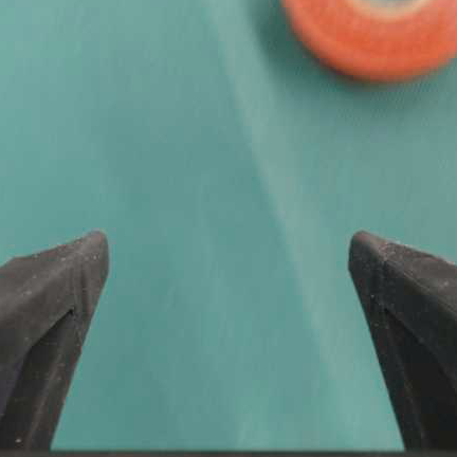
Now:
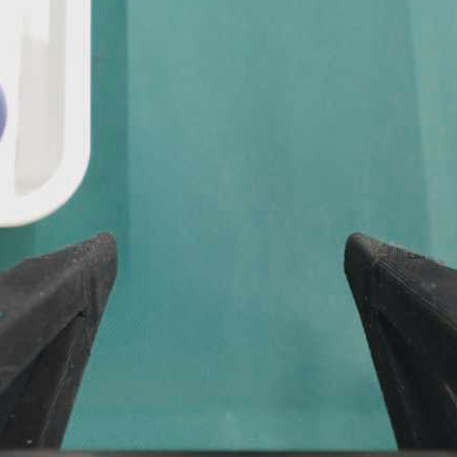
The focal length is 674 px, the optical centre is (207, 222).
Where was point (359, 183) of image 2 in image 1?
[201, 254]
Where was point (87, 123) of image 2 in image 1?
out of view
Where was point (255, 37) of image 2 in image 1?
[16, 103]
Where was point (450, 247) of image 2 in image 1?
[333, 297]
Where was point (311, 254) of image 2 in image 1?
[171, 363]
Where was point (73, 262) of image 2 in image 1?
on the gripper
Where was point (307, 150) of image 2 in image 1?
[126, 233]
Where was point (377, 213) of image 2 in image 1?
[233, 284]
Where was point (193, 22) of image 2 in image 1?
out of view
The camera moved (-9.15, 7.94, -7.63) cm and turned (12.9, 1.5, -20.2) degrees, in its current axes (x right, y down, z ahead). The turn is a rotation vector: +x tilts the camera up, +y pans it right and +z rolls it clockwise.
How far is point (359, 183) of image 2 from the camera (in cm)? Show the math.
In image 1: (201, 254)
Lens distortion: small
Corrected for the turn = (201, 254) rotated by (-12.9, -1.5, 20.2) degrees = (145, 400)
Shift in y = 400 − 183 = 217 px
Pixels from centre = 400 − 222 = 178 px
Depth = (focal length × move down − pixels from centre × move ahead) / shift = (674 × 7.94 − 178 × (-7.63)) / 217 = (5351.56 − (-1358.14)) / 217 = 6709.7 / 217 = 30.9 cm
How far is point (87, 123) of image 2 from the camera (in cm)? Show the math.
In image 1: out of view, so can't triangulate
Depth ≈ 27.5 cm
